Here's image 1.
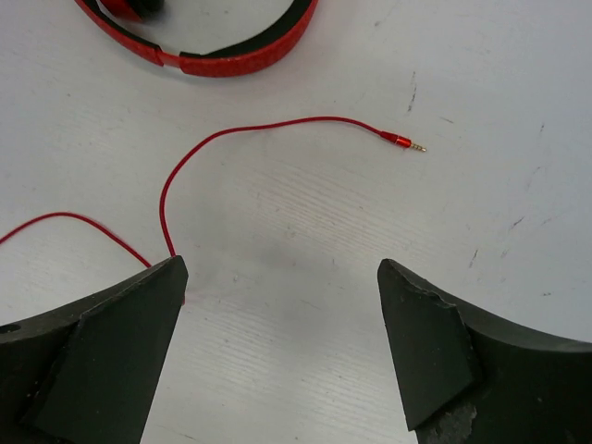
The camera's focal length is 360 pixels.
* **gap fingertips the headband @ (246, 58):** 7.2 inches
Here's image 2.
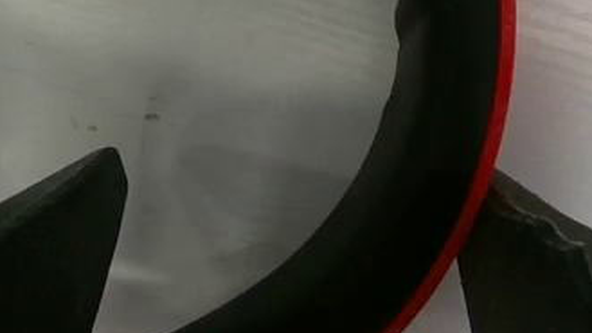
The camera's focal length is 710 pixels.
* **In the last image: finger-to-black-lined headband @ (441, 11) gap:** 1.9 inches
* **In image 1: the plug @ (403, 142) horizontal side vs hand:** right
